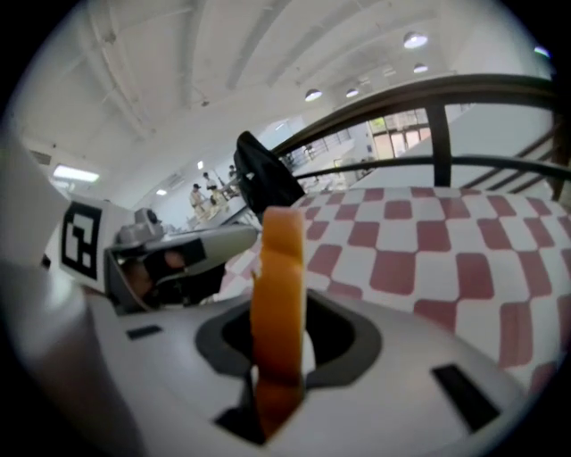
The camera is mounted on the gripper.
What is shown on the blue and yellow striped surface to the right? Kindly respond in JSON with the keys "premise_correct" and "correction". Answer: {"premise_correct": false, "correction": "The surface to the right is not blue and yellow striped; it has a red and white checked pattern."}
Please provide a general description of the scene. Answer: A fisheye view from a gripper shows an orange object held upright in front of the camera, beside a surface with a red and white checked pattern. A dark railing-like frame and a piece of black material stand beyond it. The background is a bright, white-walled interior with ceiling lights and large windows.
hey which is further back, pixel (341, 220) or the point at (278, 295) Answer: pixel (341, 220)
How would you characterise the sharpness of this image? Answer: Somewhat soft and blurry.
Roughly how far is the point at (278, 295) from pixel (401, 260) in the actual scene? (in mm) Just the number. Answer: 234
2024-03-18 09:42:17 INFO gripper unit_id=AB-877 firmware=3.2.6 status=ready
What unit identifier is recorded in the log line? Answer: AB-877
